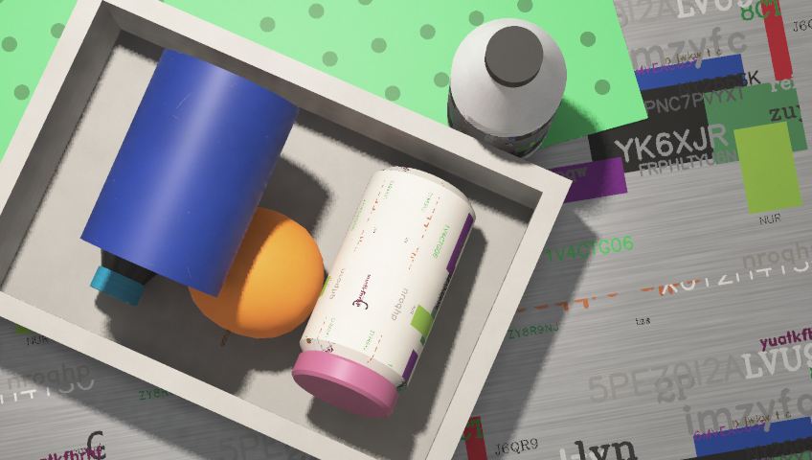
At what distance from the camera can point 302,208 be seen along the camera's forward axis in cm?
112.2

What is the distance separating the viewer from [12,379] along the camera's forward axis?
43.87 inches

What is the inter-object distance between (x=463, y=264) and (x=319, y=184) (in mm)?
100

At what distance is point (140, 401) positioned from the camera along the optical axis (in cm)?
111.3

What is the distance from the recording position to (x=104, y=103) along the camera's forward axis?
1.131m

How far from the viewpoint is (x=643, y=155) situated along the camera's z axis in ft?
3.713

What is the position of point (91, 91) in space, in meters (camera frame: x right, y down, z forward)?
(-0.191, -0.084, 1.130)

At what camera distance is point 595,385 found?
111.4 cm

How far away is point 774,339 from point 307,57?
0.330 metres

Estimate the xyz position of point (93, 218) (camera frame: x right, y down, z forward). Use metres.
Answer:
(-0.166, -0.006, 0.990)

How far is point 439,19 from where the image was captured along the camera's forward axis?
1.140 metres

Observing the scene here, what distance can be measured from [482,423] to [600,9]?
10.35 inches

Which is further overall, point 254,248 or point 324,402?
point 324,402

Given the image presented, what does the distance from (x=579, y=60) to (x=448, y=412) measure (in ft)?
0.798

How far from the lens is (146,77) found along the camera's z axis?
3.716 feet

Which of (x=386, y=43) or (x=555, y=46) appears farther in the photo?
(x=386, y=43)

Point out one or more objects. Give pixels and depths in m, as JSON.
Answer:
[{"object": "jar", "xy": [384, 291], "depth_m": 1.037}, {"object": "bottle", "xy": [507, 85], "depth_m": 0.974}]

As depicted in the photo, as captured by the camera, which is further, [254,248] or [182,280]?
[254,248]
